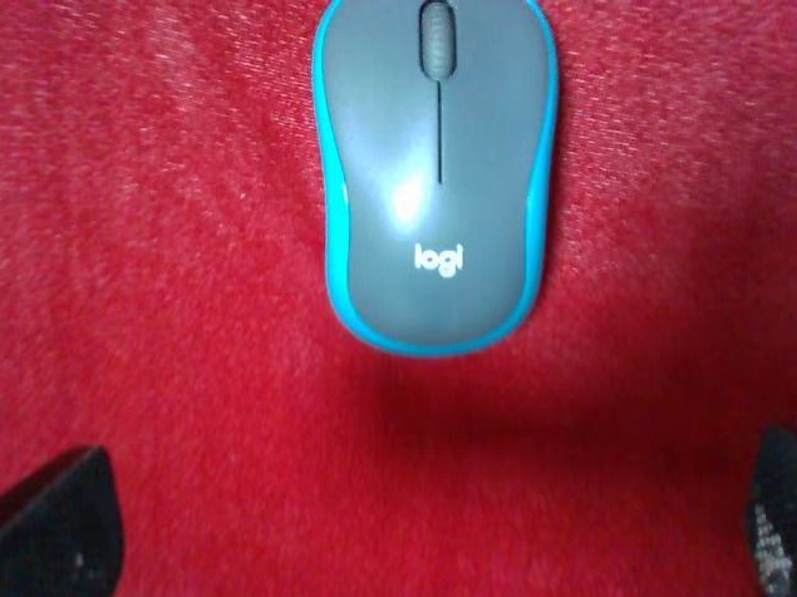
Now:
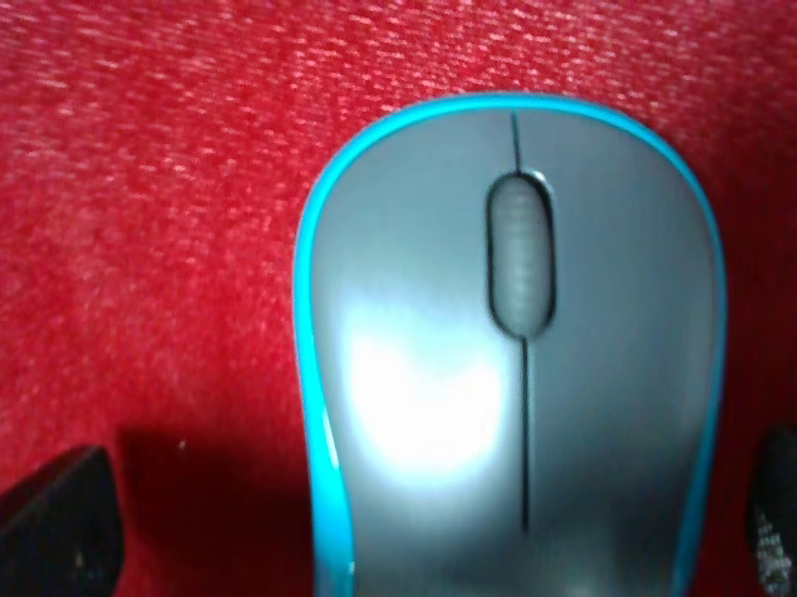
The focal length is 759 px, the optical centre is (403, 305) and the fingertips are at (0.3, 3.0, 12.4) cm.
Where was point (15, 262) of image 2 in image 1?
[143, 76]
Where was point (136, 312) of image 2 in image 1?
[215, 108]
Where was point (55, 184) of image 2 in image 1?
[170, 26]
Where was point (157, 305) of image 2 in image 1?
[228, 104]
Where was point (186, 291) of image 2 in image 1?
[245, 95]
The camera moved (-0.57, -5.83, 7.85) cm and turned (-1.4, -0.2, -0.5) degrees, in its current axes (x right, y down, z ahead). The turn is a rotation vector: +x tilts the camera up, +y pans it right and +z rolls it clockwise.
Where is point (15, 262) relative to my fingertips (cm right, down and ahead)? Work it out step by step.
Match in image 1: (143, 76)
Lens distortion: small
Corrected for the turn = (143, 76) rotated by (1.4, 0.2, 0.5) degrees = (146, 54)
Disparity in y = 54 − 262 = -208 px
Pixels from centre = 54 − 305 = -251 px
Depth = (focal length × move down − pixels from centre × move ahead) / disparity = (759 × (-5.83) − (-251) × 7.85) / (-208) = (-4424.97 − (-1970.35)) / (-208) = -2454.62 / (-208) = 11.8 cm
Right of the camera = (x − centre x) × depth / focal length = (15 − 403) × 11.8 / 759 = -6.0 cm
Down from the camera = (y − centre y) × depth / focal length = (262 − 305) × 11.8 / 759 = -0.7 cm
From the fingertips = (right, down, depth) − fingertips = (-6.0, -0.7, 11.8) − (0.3, 3.0, 12.4) = (-6.3, -3.7, -0.6) cm
Between the fingers? no
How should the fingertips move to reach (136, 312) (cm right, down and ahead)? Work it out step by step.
Match in image 1: (215, 108)
Lens distortion: small
Corrected for the turn = (215, 108) rotated by (1.4, 0.2, 0.5) degrees = (218, 87)
Disparity in y = 87 − 312 = -225 px
Pixels from centre = 87 − 305 = -218 px
Depth = (focal length × move down − pixels from centre × move ahead) / disparity = (759 × (-5.83) − (-218) × 7.85) / (-225) = (-4424.97 − (-1711.3)) / (-225) = -2713.67 / (-225) = 12.1 cm
Right of the camera = (x − centre x) × depth / focal length = (136 − 403) × 12.1 / 759 = -4.3 cm
Down from the camera = (y − centre y) × depth / focal length = (312 − 305) × 12.1 / 759 = 0.1 cm
From the fingertips = (right, down, depth) − fingertips = (-4.3, 0.1, 12.1) − (0.3, 3.0, 12.4) = (-4.6, -2.9, -0.3) cm
Between the fingers? no
